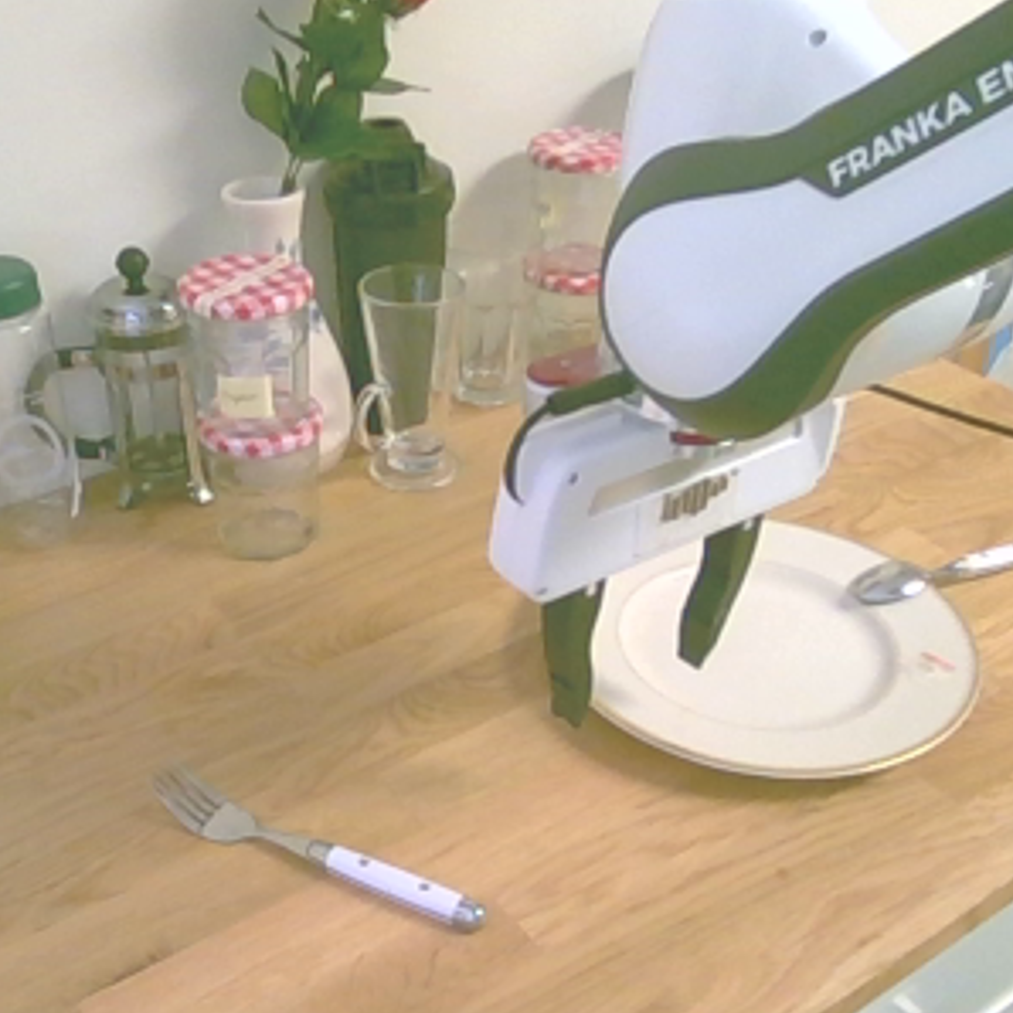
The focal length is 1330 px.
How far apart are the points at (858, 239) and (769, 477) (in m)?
0.28
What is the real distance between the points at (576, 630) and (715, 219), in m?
0.26
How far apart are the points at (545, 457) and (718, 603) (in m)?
0.18
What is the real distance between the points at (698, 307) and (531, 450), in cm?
15.3
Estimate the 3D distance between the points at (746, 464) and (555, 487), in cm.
12.3
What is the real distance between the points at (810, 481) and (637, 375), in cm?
25.3
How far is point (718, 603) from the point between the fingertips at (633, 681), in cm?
6.1
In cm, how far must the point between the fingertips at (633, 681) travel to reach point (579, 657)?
7.1
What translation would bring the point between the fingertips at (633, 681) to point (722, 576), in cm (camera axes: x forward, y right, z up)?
-2.4, 4.1, 5.6
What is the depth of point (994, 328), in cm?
48.8
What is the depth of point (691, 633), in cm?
72.4
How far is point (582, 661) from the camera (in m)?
0.66
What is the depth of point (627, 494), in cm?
60.3
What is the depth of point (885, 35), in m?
0.49
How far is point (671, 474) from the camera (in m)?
0.61
